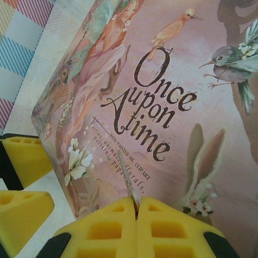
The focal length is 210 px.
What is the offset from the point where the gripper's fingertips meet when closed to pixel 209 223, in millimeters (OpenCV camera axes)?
(28, 1, -12)

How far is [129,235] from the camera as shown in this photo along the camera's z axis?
63mm

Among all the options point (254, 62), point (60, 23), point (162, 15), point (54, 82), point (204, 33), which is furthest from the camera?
point (60, 23)

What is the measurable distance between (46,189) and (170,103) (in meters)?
0.296

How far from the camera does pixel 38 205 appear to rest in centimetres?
14.0

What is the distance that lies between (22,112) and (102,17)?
16.53 inches

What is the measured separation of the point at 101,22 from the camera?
0.192m

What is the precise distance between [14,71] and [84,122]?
606mm

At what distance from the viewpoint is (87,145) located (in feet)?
0.496

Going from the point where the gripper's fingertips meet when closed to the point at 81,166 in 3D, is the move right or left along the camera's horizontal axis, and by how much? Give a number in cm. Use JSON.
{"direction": "left", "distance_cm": 3.7}

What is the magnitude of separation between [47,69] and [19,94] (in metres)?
0.152

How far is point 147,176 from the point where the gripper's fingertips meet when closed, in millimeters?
19

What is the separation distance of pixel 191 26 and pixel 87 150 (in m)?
0.102

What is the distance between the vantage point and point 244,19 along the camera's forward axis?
97 mm

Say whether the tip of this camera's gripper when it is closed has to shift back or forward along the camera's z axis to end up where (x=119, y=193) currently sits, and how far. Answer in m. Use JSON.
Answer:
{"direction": "forward", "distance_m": 0.025}

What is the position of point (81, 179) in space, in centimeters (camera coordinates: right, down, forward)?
(-3.3, 3.5, 14.5)

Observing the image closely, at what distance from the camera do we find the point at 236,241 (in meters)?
0.074

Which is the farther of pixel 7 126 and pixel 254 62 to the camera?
pixel 7 126

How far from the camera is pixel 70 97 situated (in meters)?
0.191

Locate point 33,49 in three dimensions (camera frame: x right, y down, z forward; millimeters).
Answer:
(-306, -256, 679)

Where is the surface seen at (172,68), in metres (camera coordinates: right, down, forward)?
(0.024, -0.034, 0.117)

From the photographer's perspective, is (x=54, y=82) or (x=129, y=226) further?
(x=54, y=82)

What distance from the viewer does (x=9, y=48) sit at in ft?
2.077

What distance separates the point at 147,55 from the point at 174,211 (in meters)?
0.097

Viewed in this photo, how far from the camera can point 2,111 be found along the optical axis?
2.114 ft

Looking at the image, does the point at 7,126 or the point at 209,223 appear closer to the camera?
the point at 209,223

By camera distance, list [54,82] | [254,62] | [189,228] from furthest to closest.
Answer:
[54,82] → [254,62] → [189,228]
